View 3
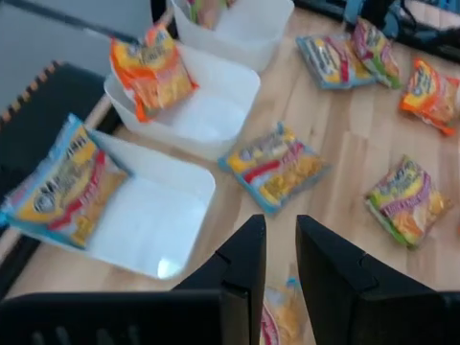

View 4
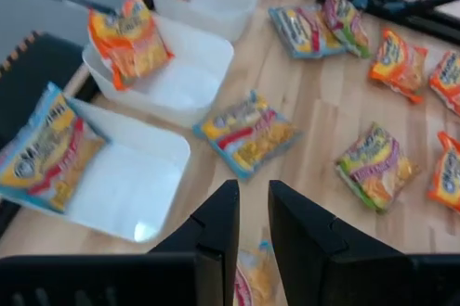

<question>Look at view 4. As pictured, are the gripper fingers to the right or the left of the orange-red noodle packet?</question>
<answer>Right.</answer>
